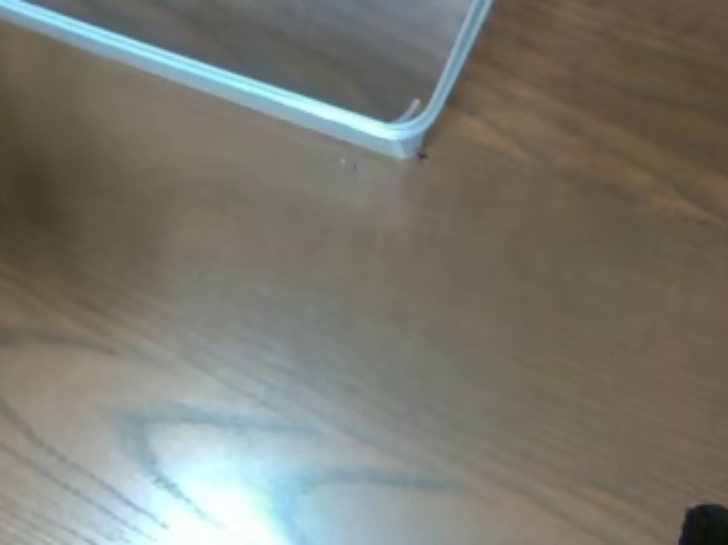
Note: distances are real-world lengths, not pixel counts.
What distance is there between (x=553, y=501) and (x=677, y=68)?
239 mm

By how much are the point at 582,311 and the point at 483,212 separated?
0.075 m

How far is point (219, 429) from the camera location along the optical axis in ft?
1.348

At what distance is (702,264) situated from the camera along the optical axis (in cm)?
39.3

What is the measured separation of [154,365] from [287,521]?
0.384ft

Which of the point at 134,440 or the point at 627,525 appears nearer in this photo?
the point at 627,525

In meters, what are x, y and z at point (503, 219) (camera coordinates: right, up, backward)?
(0.075, 0.028, -0.404)

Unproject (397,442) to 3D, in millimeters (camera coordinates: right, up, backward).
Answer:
(18, -94, -401)

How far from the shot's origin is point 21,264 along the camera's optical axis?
42.9 centimetres

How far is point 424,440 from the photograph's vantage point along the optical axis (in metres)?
0.400

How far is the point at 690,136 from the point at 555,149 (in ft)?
0.228

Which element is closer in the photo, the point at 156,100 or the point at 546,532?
the point at 546,532

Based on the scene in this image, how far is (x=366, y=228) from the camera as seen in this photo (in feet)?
1.348

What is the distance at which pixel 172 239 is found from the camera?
16.59 inches

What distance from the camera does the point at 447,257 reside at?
0.405 m

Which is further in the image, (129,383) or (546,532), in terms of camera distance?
(129,383)

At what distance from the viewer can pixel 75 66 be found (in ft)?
1.425

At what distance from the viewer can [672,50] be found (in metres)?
0.402

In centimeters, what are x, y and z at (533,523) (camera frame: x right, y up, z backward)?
(9.0, -13.4, -39.1)

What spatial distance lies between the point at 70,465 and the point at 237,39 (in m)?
0.268

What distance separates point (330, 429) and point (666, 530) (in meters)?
0.183
